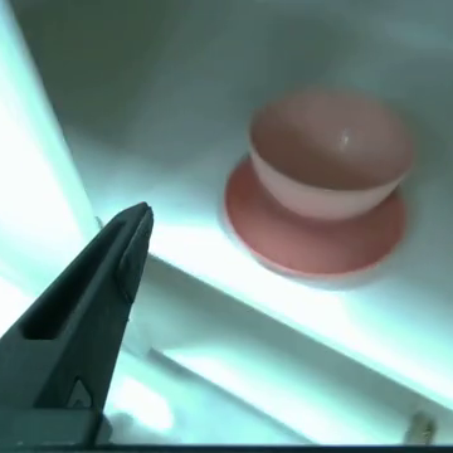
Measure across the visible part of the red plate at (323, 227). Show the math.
Physical size ≈ 14.2 cm
Edge pixels: (226, 206), (395, 244)
Apparent size = √((395 - 226)² + (244 - 206)²) = 173 px
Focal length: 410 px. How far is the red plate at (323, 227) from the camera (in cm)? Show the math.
Depth = focal length × physical size / apparent size = 410 × 14.2 / 173 = 33.7 cm
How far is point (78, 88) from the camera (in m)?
0.450
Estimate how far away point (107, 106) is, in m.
0.434
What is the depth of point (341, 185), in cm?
36.9
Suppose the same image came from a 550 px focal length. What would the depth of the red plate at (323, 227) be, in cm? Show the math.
Depth = focal length × physical size / apparent size = 550 × 14.2 / 173 = 45.1 cm
